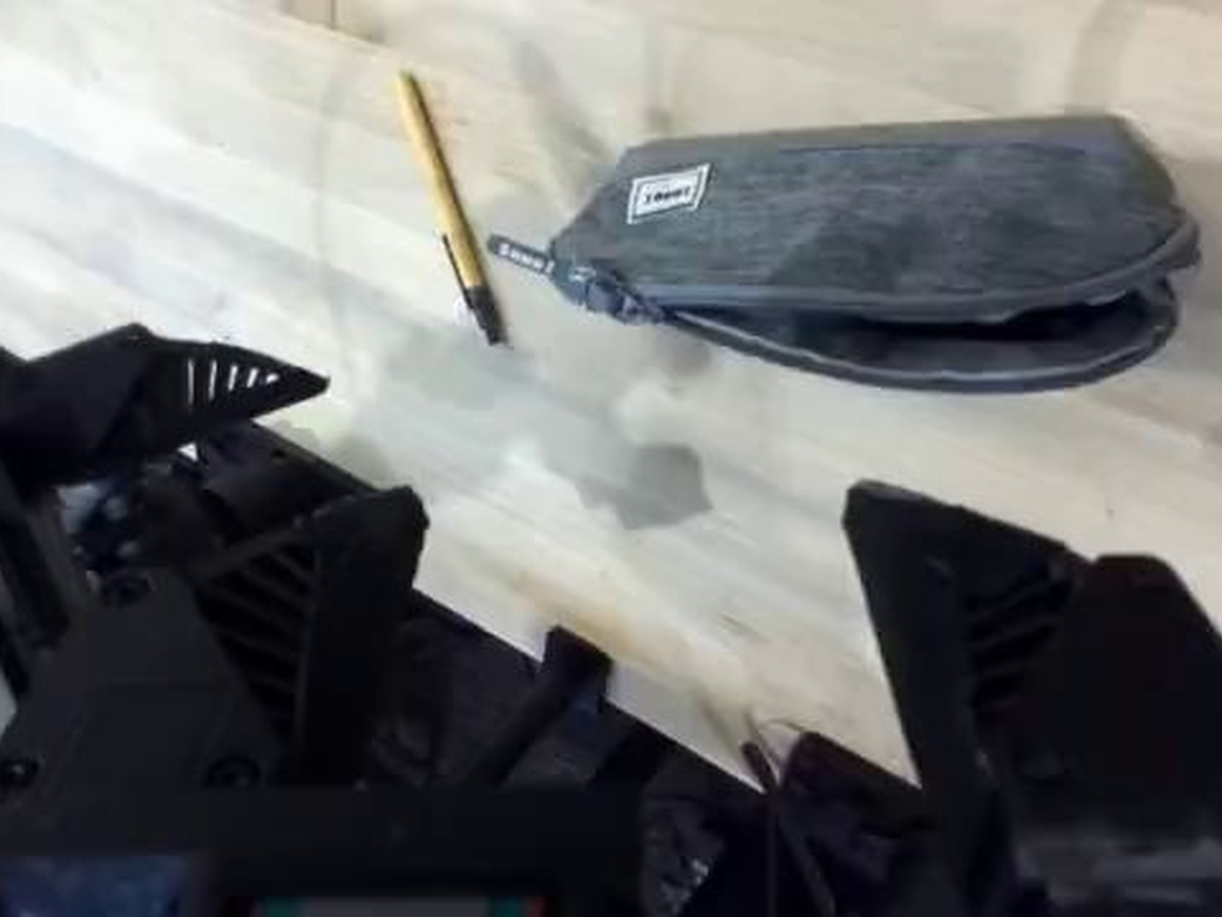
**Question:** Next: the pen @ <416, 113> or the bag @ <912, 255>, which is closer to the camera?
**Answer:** The bag is in front.

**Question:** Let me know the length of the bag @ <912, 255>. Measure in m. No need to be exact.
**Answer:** It's 0.22 m long.

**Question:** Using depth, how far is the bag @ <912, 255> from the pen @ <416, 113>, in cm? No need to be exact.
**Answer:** 28 cm

